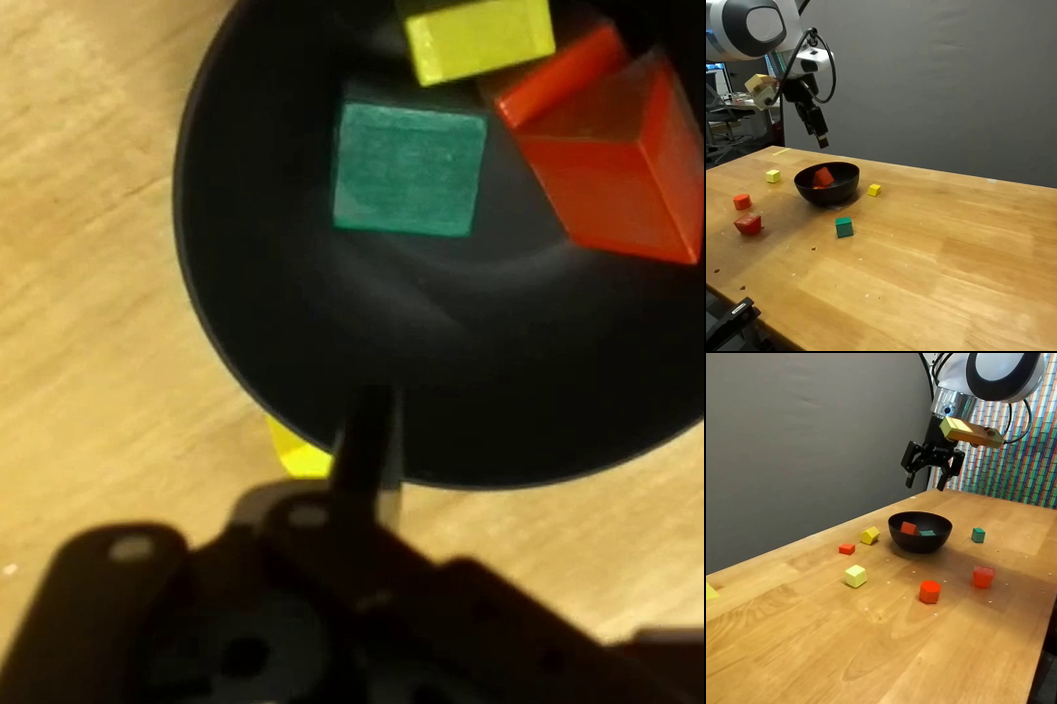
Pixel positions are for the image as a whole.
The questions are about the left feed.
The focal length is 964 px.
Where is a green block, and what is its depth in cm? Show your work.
Location: (410, 174)
Edges: (335, 153), (480, 177)
Span in the image = √((480 - 335)² + (177 - 153)²) = 147 px
Actual span ≈ 4.0 cm
Depth = focal length · actual span / span in the image = 964 · 4.0 / 147 = 26.2 cm
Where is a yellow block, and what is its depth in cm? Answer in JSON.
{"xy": [482, 33], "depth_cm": 24.5}
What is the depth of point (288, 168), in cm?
27.2
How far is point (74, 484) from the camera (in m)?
0.340
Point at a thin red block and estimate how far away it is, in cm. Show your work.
Location: (567, 75)
Edges: (490, 102), (615, 29)
Span in the image = √((615 - 490)² + (102 - 29)²) = 145 px
Actual span ≈ 3.9 cm
Depth = focal length · actual span / span in the image = 964 · 3.9 / 145 = 25.9 cm
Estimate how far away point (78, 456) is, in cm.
33.4
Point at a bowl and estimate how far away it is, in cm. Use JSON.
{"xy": [520, 385], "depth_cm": 30.3}
